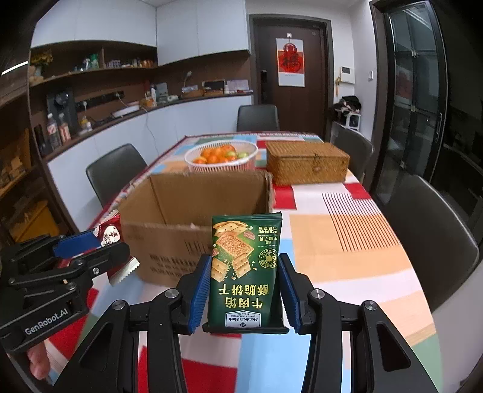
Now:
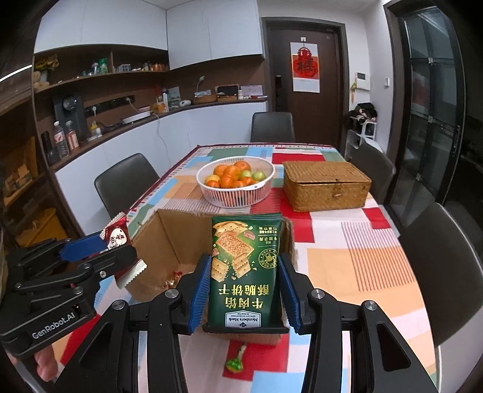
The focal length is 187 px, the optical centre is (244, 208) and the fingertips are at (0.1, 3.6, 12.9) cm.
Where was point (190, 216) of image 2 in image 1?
[179, 177]
